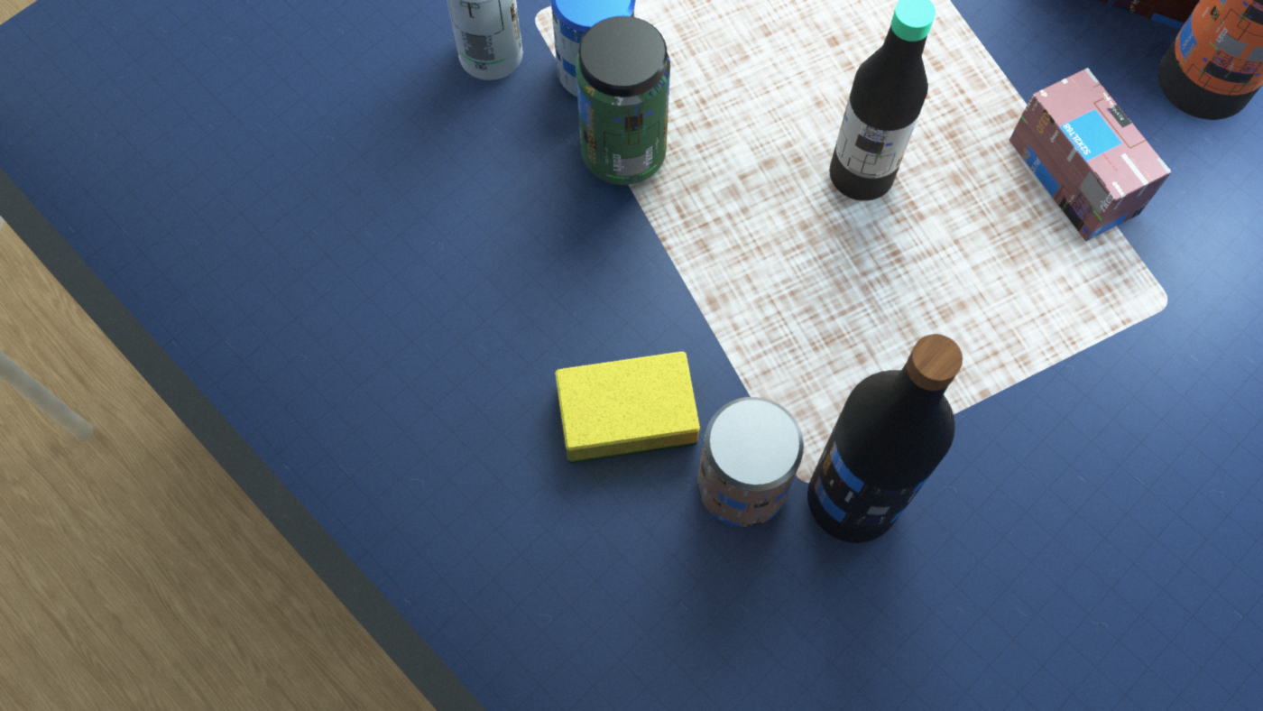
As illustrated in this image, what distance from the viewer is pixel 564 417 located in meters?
1.006

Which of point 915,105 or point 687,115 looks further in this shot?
point 687,115

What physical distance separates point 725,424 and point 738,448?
2.1 centimetres

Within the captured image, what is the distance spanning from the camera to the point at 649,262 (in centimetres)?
110.1

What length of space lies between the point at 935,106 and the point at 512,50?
0.398 m

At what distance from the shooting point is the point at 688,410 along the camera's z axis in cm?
100.8

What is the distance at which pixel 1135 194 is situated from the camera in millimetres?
1054

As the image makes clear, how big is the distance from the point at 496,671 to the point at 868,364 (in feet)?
1.314

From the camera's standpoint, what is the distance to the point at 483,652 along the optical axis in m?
0.970

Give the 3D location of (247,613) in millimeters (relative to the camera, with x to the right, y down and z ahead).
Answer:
(-580, 389, 1878)

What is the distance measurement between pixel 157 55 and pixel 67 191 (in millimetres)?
160

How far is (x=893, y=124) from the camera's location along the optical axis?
1.010 m

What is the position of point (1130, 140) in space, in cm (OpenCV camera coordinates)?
(42.7, -18.4, 106.2)

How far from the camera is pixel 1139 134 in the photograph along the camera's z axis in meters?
1.064

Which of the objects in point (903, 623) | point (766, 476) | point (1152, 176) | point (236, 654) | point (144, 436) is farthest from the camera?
point (144, 436)

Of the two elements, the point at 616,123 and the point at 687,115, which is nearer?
the point at 616,123

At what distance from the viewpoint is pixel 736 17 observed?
1202 millimetres

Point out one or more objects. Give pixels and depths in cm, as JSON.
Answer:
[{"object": "bottle", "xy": [886, 444], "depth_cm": 81.6}, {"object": "can", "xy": [749, 460], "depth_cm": 91.5}]
